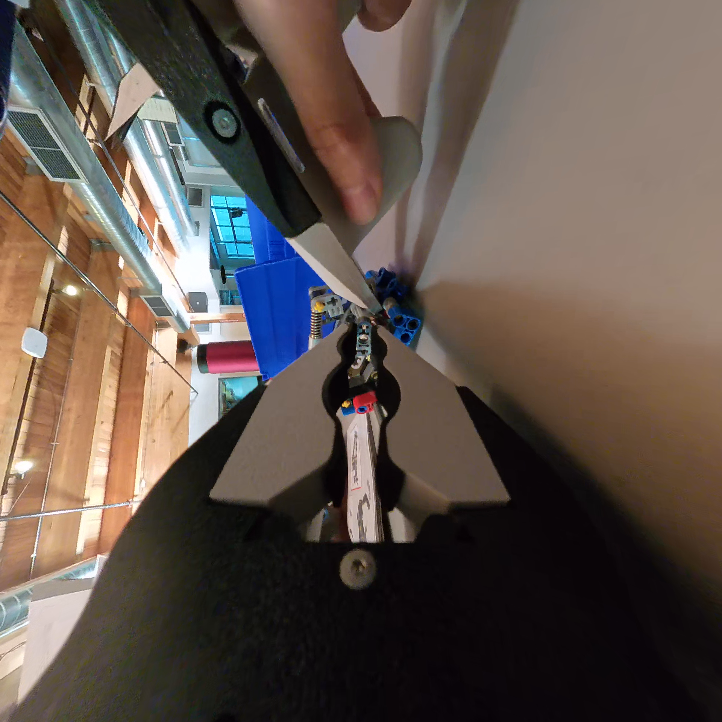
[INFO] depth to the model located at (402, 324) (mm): 146
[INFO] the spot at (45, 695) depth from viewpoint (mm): 41
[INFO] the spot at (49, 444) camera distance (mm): 3489
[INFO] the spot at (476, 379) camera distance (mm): 112
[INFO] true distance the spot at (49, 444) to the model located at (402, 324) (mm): 5016
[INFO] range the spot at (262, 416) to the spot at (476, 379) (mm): 76
